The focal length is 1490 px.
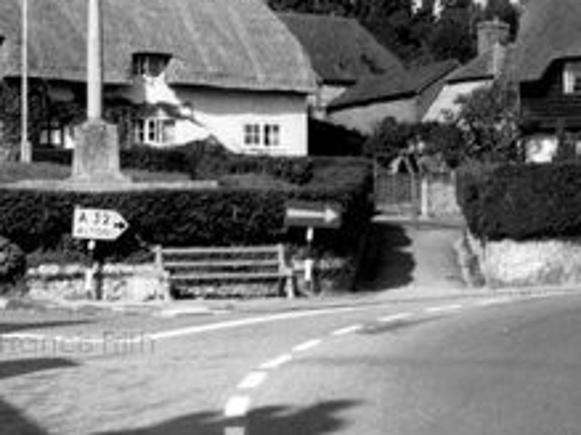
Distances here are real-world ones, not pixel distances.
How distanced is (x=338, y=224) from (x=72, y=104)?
25.4m

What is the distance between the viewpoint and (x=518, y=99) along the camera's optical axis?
2055 inches

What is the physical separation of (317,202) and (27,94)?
23.9 metres

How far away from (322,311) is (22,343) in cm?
583

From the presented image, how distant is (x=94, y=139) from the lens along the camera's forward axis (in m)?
29.7

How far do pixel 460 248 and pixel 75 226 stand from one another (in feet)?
49.5

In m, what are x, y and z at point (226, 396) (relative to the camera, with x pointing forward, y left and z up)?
(12.13, 0.50, -1.43)

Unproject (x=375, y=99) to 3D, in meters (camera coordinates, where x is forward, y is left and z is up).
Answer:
(78.44, -4.48, 6.24)

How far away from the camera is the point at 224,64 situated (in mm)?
54470

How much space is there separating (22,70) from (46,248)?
78.6ft

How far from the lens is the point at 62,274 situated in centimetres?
2505

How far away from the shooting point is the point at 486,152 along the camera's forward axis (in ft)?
172

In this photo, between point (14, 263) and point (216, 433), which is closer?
point (216, 433)

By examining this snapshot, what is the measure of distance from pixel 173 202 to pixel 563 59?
90.4 feet

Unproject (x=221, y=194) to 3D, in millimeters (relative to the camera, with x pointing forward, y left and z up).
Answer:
(26143, 1190, 399)

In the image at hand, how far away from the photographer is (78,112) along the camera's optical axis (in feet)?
167

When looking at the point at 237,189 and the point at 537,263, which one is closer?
the point at 237,189

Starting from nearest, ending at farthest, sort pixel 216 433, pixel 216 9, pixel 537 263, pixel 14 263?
pixel 216 433 < pixel 14 263 < pixel 537 263 < pixel 216 9

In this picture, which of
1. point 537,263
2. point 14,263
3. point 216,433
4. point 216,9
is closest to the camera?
point 216,433

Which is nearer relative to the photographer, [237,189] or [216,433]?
[216,433]

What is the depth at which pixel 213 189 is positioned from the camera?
86.8ft

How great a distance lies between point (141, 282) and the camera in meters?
25.3

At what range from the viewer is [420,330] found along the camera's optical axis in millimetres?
18038
